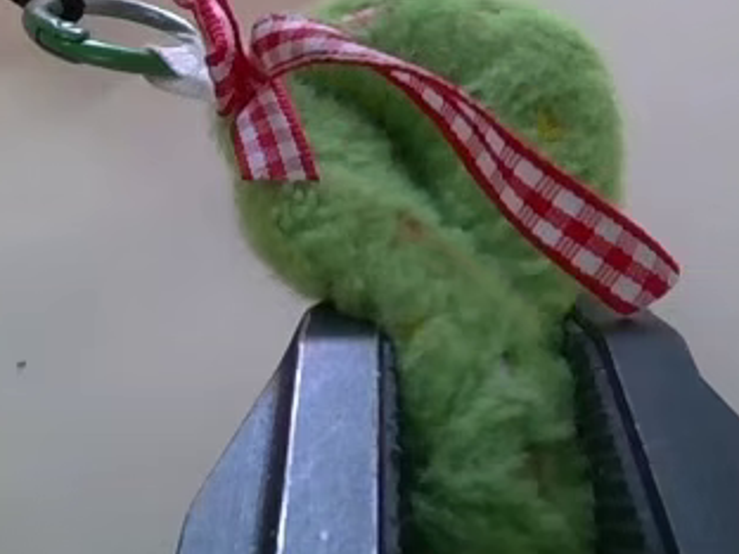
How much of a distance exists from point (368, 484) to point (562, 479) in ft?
0.057

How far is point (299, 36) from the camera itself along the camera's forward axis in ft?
0.302

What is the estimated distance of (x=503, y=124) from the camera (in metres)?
0.088

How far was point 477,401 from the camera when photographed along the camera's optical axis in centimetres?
7.4

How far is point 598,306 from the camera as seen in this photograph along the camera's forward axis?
83 millimetres

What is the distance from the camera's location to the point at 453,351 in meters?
0.077

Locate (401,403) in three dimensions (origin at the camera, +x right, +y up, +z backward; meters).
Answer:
(0.003, -0.010, -0.075)

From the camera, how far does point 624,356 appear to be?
75 mm

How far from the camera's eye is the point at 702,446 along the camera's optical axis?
6.6 cm

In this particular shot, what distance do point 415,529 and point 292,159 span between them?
0.035m

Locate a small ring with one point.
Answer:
[114,34]

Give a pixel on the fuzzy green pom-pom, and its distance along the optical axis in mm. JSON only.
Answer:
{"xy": [446, 214], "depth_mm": 87}

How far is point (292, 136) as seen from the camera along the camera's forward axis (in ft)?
0.287

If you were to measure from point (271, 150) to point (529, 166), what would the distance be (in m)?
0.024

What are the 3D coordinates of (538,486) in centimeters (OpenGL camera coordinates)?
(1.3, -1.6, -7.1)

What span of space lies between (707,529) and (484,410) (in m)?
0.019
